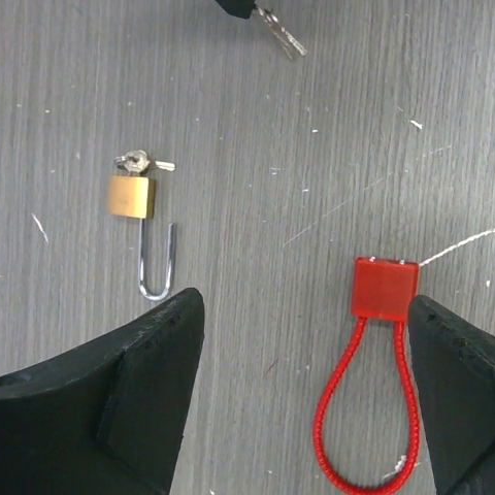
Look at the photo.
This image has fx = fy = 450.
**Question:** If this image were split down the middle into two tiles, which tile would hold the brass padlock at column 130, row 196, left or right? Format: JSON
**Answer:** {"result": "left"}

**Question:** To slide the silver key at column 277, row 32 away from the brass padlock at column 130, row 196, which way do I push it, right or left, from the camera's view? Format: JSON
**Answer:** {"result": "right"}

